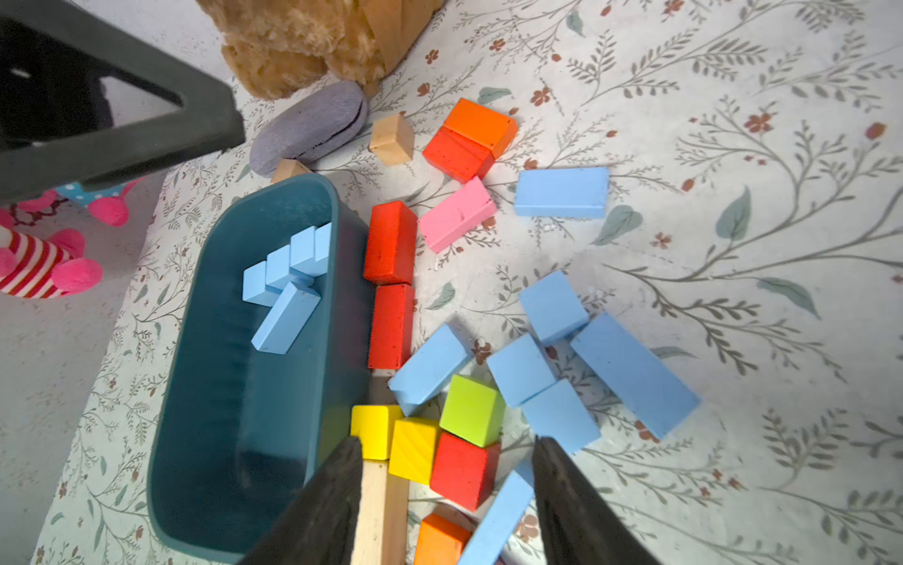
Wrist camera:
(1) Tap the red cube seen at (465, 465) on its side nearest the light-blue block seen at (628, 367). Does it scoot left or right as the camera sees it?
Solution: left
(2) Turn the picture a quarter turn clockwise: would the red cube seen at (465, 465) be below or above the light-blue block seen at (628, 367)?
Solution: above
